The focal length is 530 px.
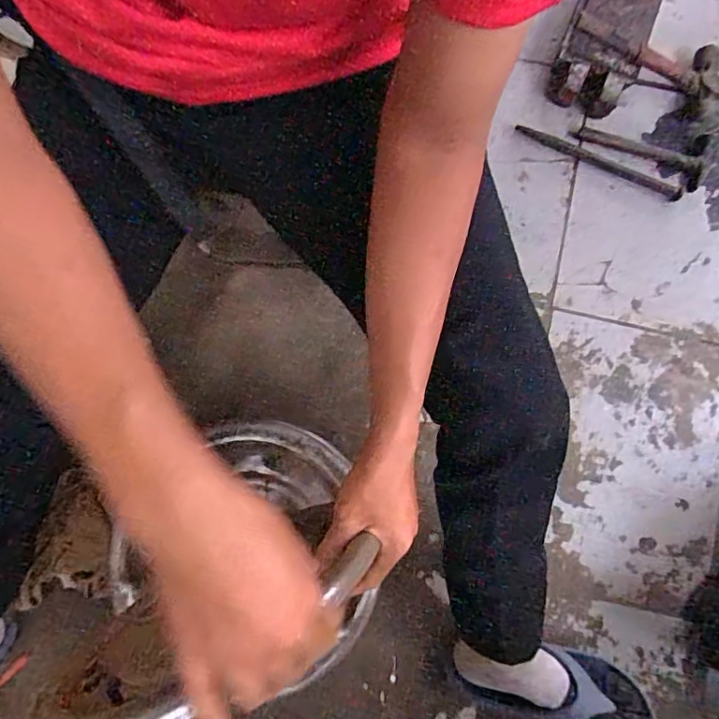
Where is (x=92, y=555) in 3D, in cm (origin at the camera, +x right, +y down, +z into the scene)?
(-36.9, 27.0, 72.7)

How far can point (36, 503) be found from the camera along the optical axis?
0.732 meters

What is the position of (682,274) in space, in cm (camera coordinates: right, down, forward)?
(49.6, -13.0, 80.8)

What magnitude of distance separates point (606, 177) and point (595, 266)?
14.2 cm

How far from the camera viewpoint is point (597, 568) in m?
0.775

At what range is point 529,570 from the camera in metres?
0.605

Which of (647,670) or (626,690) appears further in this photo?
(647,670)

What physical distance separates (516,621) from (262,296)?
577 millimetres

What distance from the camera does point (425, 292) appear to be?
0.395 meters

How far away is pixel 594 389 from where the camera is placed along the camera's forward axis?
2.634ft

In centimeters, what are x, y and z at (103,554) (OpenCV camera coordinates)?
(-35.4, 27.0, 72.8)

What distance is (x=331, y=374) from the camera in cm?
82.1

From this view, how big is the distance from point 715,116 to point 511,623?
82.2cm

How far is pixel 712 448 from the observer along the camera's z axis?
31.04 inches

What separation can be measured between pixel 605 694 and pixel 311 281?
69.1 centimetres

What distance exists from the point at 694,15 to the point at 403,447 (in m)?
0.884

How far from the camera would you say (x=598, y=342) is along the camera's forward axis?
805mm

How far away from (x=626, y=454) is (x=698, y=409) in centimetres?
12.8

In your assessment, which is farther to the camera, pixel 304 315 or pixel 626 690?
pixel 304 315

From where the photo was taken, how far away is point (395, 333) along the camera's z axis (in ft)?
1.349

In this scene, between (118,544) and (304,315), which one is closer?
(118,544)
